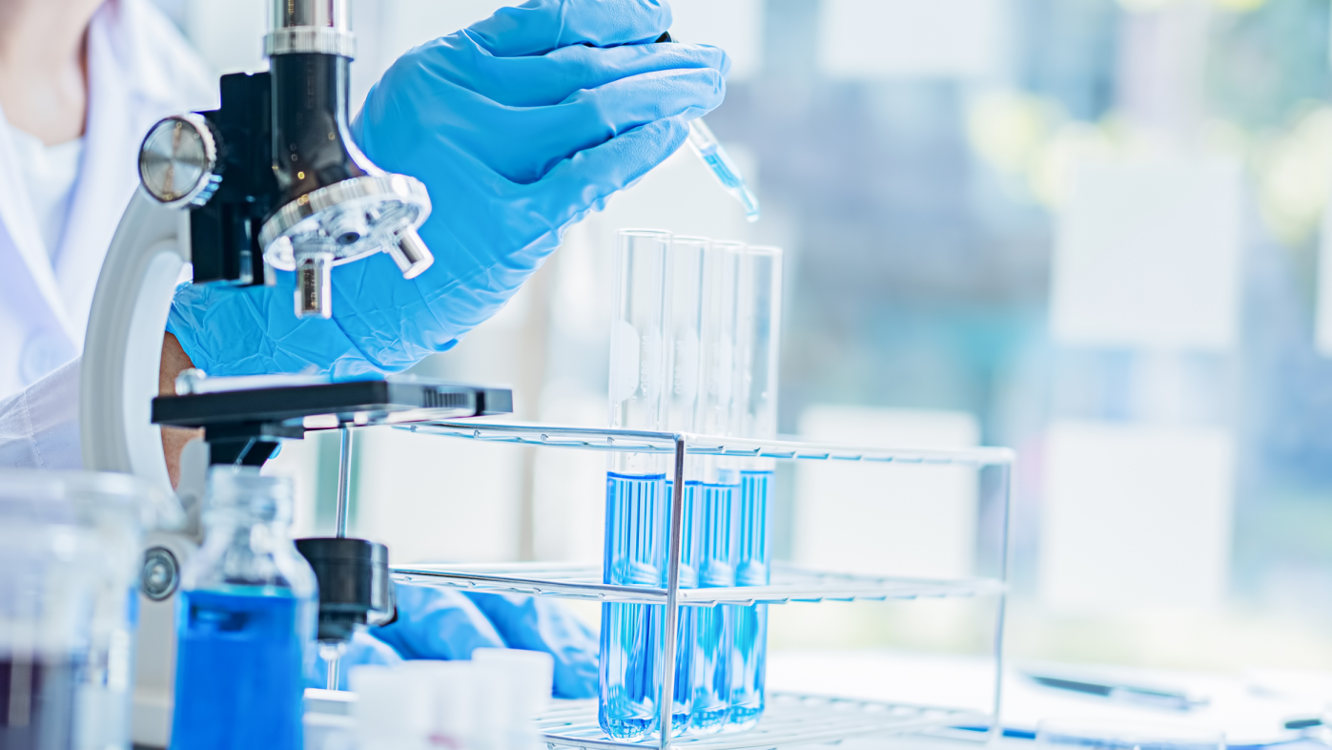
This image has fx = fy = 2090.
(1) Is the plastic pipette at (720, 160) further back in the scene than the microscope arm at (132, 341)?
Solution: Yes
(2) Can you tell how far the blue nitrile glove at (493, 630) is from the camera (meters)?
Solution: 0.750 metres
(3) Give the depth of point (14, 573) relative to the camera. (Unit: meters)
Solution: 0.481 metres
